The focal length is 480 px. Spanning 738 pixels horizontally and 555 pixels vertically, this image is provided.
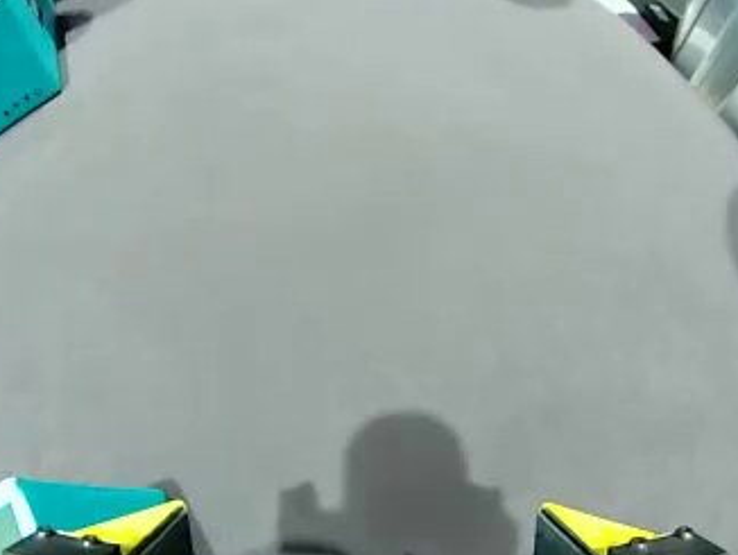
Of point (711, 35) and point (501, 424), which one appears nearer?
point (501, 424)

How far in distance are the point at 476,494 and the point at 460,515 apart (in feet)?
0.051

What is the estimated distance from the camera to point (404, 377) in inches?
11.31

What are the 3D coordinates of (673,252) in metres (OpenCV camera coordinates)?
(0.242, -0.027, 0.329)

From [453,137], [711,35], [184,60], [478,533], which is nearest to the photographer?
[478,533]

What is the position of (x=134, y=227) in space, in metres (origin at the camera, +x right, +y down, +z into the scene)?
(-0.176, -0.042, 0.331)

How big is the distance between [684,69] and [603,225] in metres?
0.660

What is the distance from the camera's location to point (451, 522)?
250 millimetres

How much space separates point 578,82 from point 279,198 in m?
0.301

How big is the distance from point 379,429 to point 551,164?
0.803 feet

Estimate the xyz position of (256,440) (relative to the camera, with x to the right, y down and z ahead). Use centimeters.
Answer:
(-6.8, 9.6, 27.0)

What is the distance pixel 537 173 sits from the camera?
35.4cm

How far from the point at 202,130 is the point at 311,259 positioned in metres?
0.158

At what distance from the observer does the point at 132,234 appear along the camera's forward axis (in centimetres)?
32.8

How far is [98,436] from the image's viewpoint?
0.267 meters

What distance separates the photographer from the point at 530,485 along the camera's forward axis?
259mm

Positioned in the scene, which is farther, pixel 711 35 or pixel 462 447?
pixel 711 35

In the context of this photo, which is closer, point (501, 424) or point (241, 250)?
point (501, 424)

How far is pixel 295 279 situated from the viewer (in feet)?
1.029

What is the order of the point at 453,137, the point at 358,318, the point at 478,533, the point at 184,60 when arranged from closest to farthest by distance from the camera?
the point at 478,533 < the point at 358,318 < the point at 453,137 < the point at 184,60

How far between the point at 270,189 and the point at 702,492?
384 millimetres

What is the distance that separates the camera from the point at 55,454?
26.0 centimetres

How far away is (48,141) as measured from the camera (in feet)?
1.226
